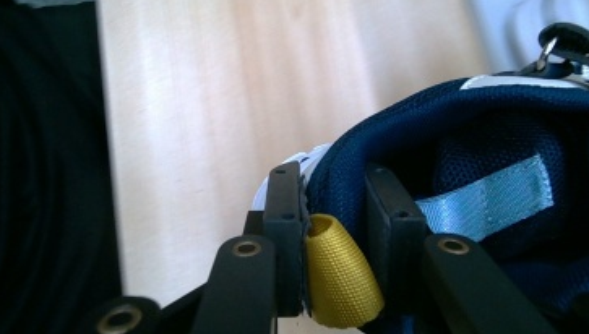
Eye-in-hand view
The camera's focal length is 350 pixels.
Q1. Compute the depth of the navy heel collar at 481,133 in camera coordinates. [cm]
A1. Approximately 9.8 centimeters.

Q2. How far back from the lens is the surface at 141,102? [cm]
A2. It's about 21.3 centimeters away.

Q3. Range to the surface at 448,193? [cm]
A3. 9.4 centimeters, roughly.

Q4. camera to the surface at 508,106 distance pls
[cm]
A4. Somewhere near 9.3 centimeters.

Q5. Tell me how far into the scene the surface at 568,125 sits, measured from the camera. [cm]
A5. That's 9.7 centimeters.

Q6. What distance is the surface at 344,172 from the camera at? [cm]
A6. 9.2 centimeters from the camera.

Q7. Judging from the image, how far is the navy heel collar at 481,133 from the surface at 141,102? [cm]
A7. Looks like 18.7 centimeters.

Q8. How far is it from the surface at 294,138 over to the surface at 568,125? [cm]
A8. 14.4 centimeters or so.

